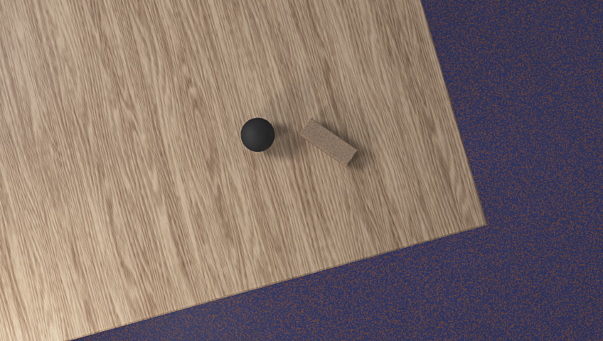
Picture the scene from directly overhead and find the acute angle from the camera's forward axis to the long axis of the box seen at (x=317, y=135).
55 deg
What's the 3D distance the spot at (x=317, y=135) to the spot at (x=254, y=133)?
7.6 cm
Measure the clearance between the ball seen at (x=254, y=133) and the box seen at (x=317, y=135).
2.9 cm
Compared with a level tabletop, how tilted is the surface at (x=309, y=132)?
0 deg
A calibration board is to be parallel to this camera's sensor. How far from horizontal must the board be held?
5 deg
